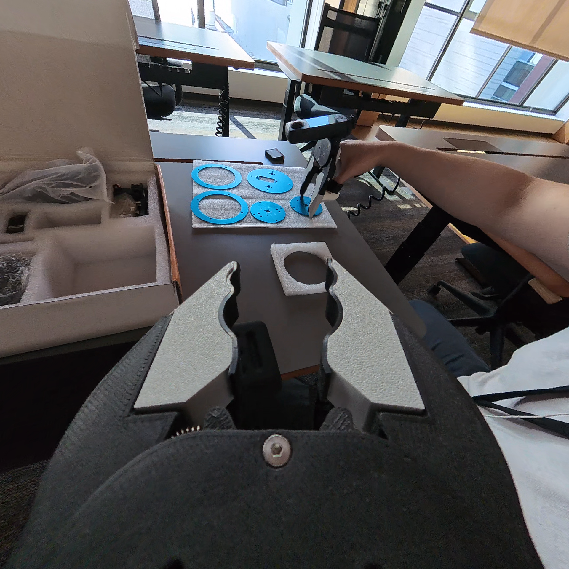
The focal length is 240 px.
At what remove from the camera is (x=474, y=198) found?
1.353 feet

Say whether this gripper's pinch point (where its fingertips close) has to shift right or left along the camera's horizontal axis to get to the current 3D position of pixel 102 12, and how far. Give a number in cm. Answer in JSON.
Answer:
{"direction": "left", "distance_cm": 33.6}

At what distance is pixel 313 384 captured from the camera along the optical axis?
0.44m

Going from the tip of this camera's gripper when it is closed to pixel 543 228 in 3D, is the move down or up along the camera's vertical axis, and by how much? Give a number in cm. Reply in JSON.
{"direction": "up", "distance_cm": 6.8}

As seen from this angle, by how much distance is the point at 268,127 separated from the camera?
268.1 cm

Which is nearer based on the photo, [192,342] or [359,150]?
[192,342]

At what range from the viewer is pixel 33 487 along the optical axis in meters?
0.69

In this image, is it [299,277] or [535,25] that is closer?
[299,277]

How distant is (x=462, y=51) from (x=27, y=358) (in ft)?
18.36

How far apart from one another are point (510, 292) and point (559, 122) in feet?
22.70

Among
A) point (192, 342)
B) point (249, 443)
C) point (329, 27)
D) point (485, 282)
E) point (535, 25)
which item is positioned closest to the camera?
point (249, 443)

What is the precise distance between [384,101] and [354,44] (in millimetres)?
813

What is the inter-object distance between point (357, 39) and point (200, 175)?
2258mm

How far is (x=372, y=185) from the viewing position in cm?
227.5

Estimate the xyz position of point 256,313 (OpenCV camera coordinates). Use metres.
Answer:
(-0.043, 0.045, 0.374)

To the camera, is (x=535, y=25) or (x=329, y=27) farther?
(x=535, y=25)

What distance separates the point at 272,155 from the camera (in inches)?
28.00

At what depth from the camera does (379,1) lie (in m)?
2.34

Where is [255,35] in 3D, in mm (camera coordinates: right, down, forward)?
(-340, -2903, 2782)

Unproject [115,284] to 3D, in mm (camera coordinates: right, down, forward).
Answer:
(-252, -1, 356)

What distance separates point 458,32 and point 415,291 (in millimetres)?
4284

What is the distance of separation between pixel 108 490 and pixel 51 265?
0.37m

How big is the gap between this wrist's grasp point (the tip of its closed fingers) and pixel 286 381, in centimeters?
34.1

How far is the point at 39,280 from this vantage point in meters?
0.27

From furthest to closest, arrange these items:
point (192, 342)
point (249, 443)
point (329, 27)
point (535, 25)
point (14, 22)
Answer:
point (535, 25), point (329, 27), point (14, 22), point (192, 342), point (249, 443)

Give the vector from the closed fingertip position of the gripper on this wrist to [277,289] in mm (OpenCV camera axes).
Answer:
(-12, 23, 259)

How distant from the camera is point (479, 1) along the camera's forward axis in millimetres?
3098
